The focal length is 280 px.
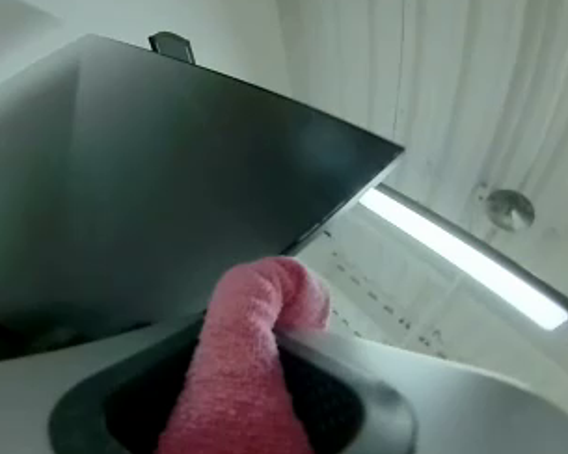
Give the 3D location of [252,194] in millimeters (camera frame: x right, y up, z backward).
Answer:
(-16, 17, -145)

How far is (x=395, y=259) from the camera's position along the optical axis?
239.4 cm

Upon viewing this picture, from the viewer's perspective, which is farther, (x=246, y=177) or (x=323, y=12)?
(x=323, y=12)

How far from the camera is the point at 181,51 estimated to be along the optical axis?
50.5cm

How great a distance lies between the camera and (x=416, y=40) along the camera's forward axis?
1.090m

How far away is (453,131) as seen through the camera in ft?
4.170

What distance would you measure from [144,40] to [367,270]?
2.832 m

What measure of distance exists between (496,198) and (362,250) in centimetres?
189.5

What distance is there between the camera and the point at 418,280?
7.548 ft

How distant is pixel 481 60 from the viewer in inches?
37.10

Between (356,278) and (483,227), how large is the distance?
2.043 m

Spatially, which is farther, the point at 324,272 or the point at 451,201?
the point at 324,272

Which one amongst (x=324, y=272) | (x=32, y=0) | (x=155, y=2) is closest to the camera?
(x=32, y=0)

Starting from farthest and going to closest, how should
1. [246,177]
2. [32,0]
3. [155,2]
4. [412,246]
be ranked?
[412,246], [155,2], [32,0], [246,177]

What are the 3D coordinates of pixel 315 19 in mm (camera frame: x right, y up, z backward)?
(228, 1207, -1399)

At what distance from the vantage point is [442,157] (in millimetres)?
1427

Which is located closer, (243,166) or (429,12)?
(243,166)

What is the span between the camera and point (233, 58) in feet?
4.423

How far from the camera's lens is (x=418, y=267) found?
7.180ft

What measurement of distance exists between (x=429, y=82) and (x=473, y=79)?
8.84 inches

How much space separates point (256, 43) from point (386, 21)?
2.345ft

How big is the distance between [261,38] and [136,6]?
73.3cm

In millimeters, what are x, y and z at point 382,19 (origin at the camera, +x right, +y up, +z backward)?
(518, 976, -1130)
